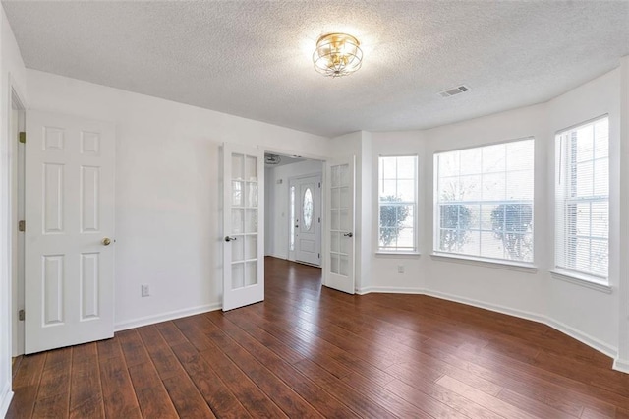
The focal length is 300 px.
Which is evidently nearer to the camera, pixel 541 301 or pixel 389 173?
pixel 541 301

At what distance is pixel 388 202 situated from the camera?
15.8 ft

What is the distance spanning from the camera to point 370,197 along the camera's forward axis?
188 inches

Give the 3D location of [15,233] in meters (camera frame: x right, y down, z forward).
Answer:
(-2.56, 0.21, 2.54)

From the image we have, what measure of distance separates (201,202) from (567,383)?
12.7 feet

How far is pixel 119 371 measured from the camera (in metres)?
2.36

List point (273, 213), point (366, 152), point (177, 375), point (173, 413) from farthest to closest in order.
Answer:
point (273, 213)
point (366, 152)
point (177, 375)
point (173, 413)

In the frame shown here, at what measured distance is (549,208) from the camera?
135 inches

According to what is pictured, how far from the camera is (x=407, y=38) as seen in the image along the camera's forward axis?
7.09ft

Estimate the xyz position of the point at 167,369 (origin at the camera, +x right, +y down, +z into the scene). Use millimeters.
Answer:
(-1179, 1282, 2389)

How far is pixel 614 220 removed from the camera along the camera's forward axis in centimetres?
263

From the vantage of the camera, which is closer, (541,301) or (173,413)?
(173,413)

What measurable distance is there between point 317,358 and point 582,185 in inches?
125

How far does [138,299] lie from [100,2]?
271cm

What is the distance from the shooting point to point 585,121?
9.71ft

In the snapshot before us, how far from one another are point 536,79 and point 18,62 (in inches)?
177

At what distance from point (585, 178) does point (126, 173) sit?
4771 mm

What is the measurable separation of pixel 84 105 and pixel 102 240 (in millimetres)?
1350

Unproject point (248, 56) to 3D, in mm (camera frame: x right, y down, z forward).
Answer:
(-546, -1258, 2449)

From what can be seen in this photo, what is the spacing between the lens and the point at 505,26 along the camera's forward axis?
6.59ft

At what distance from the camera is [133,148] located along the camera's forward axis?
321 centimetres

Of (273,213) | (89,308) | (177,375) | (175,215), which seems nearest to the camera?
(177,375)

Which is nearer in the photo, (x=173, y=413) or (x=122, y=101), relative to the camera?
(x=173, y=413)
